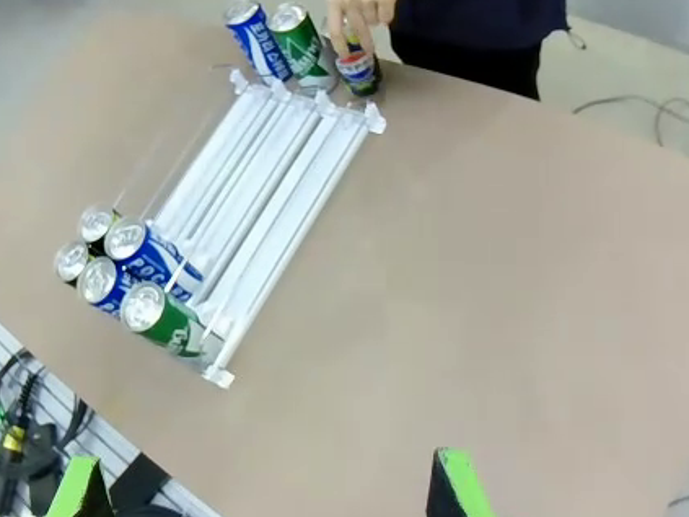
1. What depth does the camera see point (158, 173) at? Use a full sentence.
The camera is separated from point (158, 173) by 0.814 m.
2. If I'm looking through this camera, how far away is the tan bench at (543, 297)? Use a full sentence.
The distance between the lens and the tan bench at (543, 297) is 0.591 m.
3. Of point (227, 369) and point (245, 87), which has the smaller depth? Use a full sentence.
For point (227, 369) versus point (245, 87), closer to the camera is point (227, 369).
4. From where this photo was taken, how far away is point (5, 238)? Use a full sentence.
Looking through the camera, point (5, 238) is about 0.871 m away.
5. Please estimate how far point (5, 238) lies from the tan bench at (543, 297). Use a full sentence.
Going straight from point (5, 238) to the tan bench at (543, 297) covers 0.820 m.
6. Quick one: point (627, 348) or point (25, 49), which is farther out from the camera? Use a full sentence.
Comparing how far point (25, 49) and point (627, 348) are from the camera, the farther is point (25, 49).
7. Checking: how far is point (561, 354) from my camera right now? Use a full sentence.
The estimated depth of point (561, 354) from the camera is 0.562 m.
